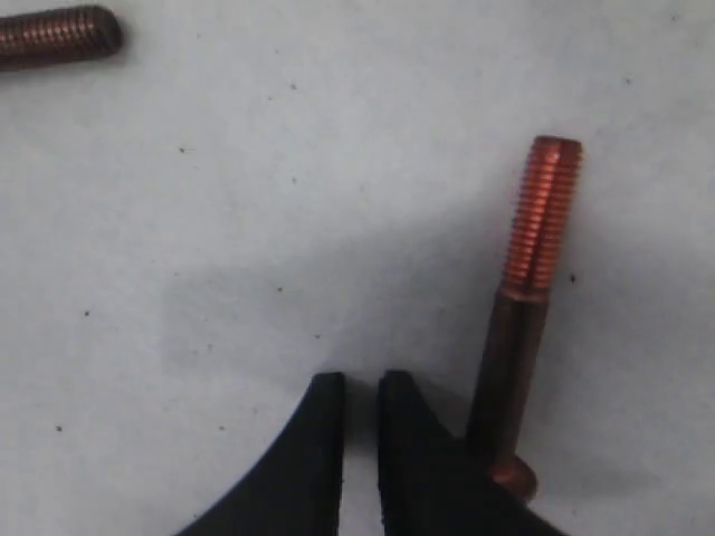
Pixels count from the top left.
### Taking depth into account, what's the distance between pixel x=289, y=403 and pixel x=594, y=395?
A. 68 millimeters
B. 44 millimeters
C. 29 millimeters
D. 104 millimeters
A. 68 millimeters

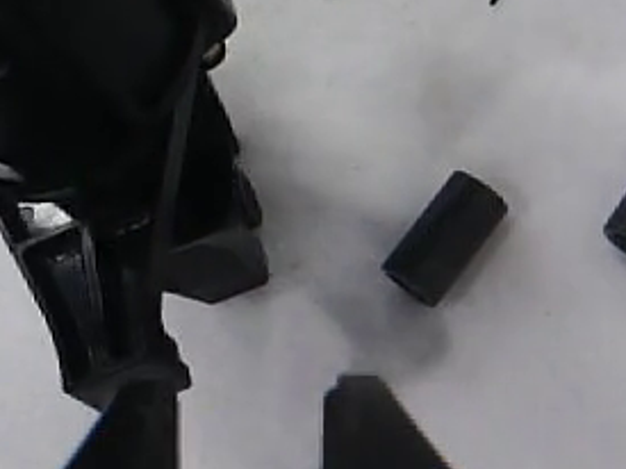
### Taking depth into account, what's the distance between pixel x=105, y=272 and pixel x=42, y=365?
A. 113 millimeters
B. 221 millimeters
A. 113 millimeters

